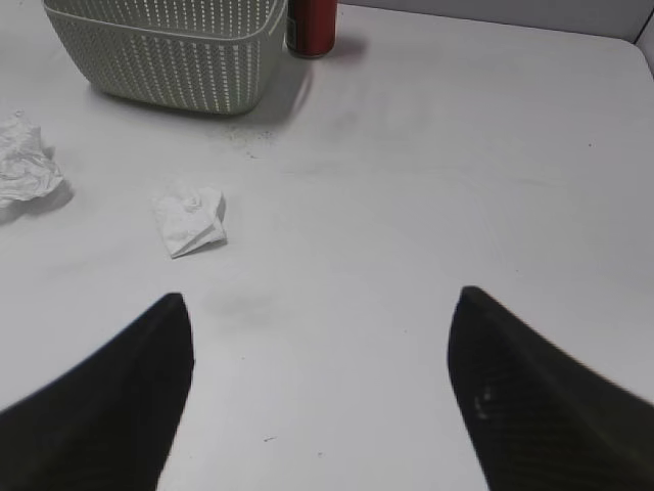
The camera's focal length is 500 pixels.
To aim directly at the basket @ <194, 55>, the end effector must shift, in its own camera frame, up.
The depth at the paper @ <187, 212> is 40.5 cm.
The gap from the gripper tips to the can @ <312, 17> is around 43.0 cm.
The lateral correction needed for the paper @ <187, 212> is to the left.
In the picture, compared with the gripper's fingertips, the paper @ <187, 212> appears higher.
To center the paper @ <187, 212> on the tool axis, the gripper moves 10.5 cm left and 8.3 cm down.
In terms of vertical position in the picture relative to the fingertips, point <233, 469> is further down.
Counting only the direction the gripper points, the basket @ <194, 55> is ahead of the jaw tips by 33.2 cm.
